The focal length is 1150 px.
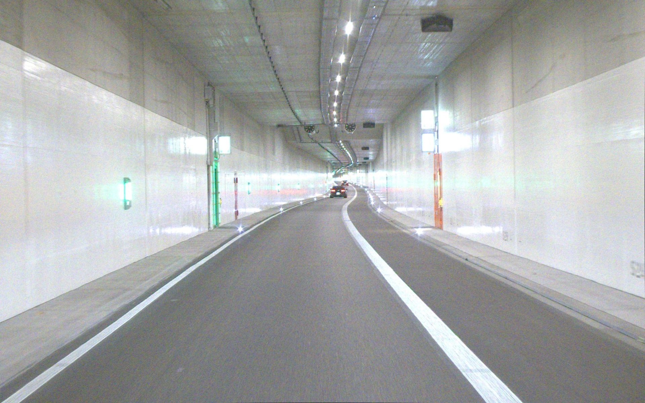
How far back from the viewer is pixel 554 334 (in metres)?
12.3

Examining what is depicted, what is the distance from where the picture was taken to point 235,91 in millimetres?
40788

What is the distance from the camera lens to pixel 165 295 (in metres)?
16.2

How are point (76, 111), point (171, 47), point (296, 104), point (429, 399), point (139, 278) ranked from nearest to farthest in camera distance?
1. point (429, 399)
2. point (76, 111)
3. point (139, 278)
4. point (171, 47)
5. point (296, 104)

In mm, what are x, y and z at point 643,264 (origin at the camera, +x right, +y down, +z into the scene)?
(4166, 854, 14861)

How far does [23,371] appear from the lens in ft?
30.9

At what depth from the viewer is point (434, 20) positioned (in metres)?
23.9

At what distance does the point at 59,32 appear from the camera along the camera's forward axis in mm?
14850

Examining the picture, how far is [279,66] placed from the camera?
32.7m

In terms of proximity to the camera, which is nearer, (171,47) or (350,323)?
(350,323)

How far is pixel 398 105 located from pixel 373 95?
5825 millimetres

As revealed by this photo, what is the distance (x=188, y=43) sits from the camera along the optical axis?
27.2 meters

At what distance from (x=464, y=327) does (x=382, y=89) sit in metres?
29.0

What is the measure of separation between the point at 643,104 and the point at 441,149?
911 inches

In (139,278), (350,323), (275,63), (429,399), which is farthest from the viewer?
(275,63)

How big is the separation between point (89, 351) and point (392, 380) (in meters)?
3.06

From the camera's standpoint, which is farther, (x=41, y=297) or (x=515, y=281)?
(x=515, y=281)

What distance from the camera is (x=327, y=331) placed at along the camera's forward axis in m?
12.5

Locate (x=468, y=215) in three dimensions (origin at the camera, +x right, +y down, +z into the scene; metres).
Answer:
(4.16, 0.51, 32.35)

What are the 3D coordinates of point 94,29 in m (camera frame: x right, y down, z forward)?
(-3.36, -2.48, 17.10)

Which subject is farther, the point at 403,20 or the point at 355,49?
the point at 355,49

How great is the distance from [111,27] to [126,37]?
156 cm

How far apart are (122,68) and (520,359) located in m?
11.0
